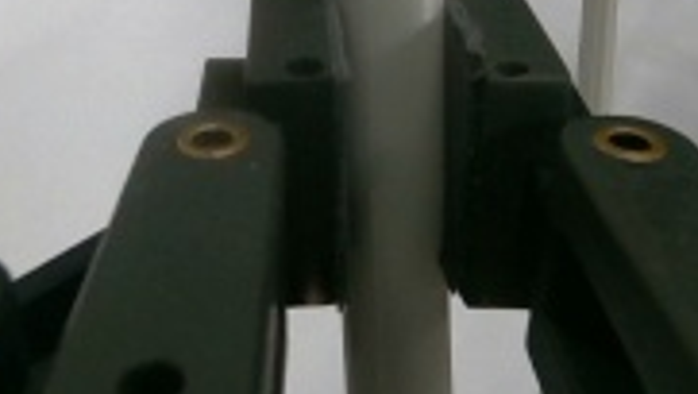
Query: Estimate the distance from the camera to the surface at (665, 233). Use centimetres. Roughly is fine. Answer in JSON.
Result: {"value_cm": 7}
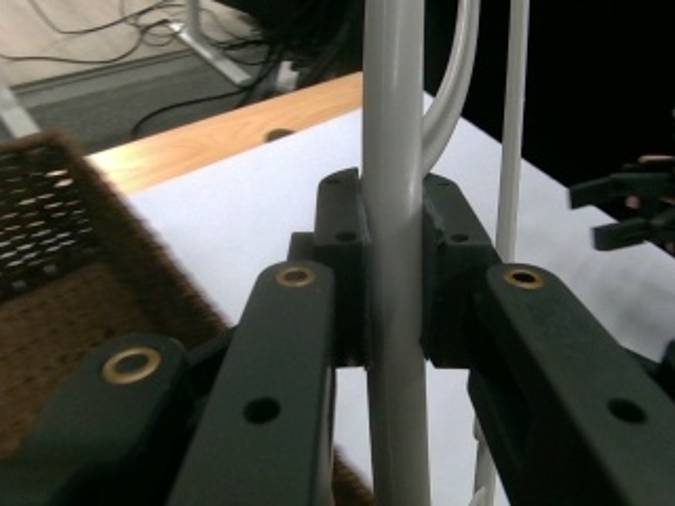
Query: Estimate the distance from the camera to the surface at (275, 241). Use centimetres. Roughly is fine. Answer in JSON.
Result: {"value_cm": 45}
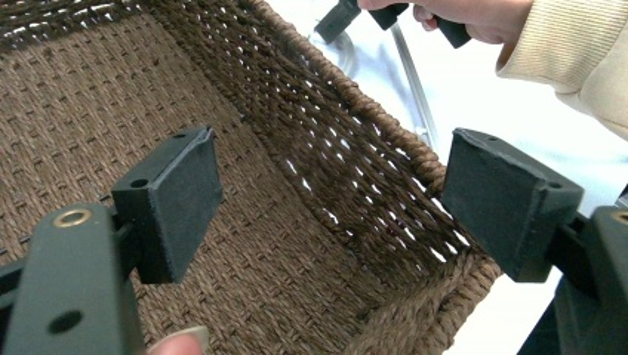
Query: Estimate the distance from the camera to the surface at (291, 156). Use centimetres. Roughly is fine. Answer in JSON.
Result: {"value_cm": 24}
